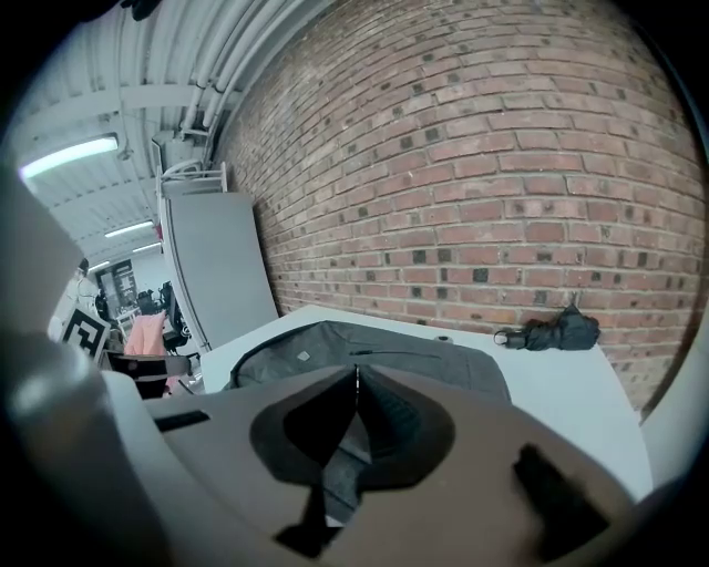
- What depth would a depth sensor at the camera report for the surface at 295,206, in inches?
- 30.3 in
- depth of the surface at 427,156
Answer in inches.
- 15.3 in
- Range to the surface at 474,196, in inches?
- 14.0 in
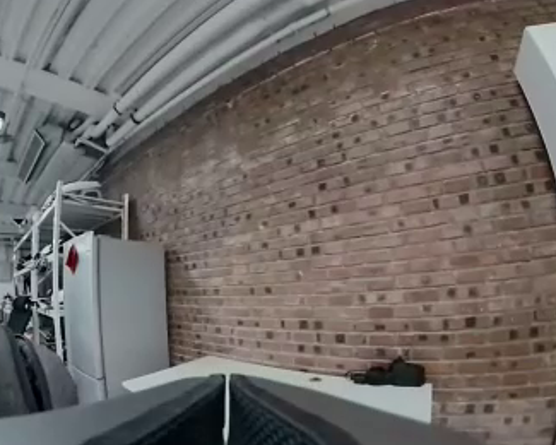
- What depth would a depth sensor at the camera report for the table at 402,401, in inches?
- 29.9 in
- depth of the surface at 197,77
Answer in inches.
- 60.4 in
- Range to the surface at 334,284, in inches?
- 45.6 in
